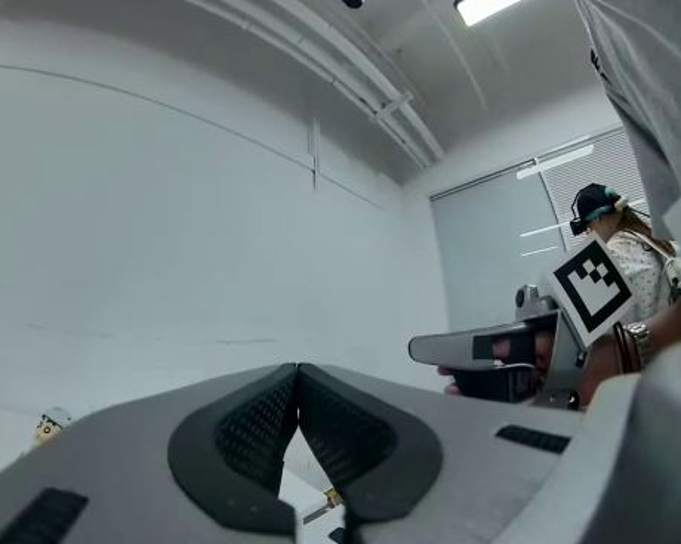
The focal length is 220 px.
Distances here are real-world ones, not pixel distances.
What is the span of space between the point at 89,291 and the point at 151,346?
0.936 feet

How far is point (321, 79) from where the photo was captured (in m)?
1.726

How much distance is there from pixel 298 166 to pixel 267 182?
0.954 ft

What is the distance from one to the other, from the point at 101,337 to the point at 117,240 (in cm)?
34.4

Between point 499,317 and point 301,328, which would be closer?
point 301,328

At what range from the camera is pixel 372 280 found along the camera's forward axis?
1632 millimetres

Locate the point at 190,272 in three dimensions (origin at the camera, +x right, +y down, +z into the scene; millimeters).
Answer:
(-569, 9, 733)

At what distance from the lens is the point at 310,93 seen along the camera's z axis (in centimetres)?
155.7

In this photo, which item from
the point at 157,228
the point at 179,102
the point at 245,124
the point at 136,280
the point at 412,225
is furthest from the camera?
the point at 412,225

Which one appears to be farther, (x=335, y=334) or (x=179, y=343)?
(x=335, y=334)

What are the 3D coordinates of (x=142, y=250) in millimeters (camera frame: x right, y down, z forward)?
(-696, -69, 603)

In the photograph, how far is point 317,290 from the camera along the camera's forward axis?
121.9 centimetres

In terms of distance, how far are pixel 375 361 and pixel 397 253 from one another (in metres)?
0.948

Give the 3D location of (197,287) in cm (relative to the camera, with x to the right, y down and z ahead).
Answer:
(-54.4, 6.7, 74.8)

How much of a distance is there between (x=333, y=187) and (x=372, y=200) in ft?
1.564

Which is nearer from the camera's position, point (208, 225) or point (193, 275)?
point (193, 275)

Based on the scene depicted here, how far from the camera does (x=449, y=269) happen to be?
196.0 centimetres

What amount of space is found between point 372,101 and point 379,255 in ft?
3.823

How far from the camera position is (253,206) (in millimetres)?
994

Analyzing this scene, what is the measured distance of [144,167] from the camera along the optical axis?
616 mm

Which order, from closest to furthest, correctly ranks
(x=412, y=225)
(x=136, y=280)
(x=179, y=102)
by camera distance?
(x=136, y=280)
(x=179, y=102)
(x=412, y=225)

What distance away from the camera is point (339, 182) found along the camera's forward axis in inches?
61.41

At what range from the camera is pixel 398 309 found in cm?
185.3
